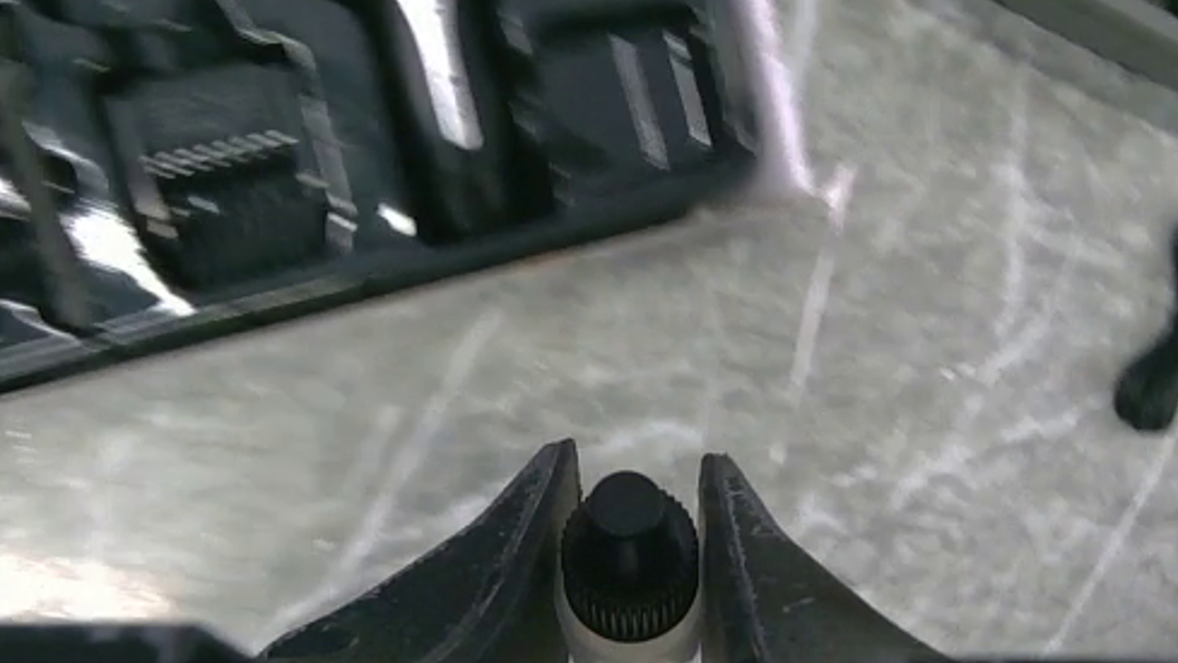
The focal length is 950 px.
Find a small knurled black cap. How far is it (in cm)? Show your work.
Location: (632, 550)
Endpoints: (629, 473), (629, 642)
Span in pixels = 642 - 473 = 169 px
True span: about 2.2 cm
Distance from the camera = focal length * true span / span in pixels = 950 * 2.2 / 169 = 12.4 cm
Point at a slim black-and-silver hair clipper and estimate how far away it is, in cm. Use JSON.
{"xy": [413, 3], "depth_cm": 26.9}
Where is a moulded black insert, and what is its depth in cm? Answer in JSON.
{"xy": [179, 162], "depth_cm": 25.1}
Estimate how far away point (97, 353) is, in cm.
24.0
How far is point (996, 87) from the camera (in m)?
0.403
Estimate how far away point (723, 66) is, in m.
0.302
